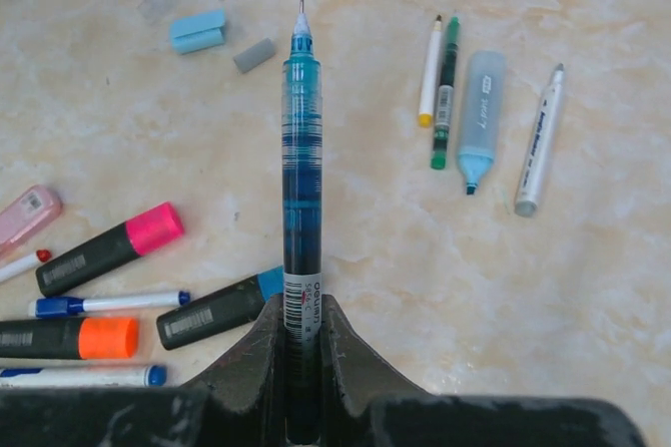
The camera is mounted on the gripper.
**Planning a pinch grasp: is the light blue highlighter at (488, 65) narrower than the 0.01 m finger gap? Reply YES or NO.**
NO.

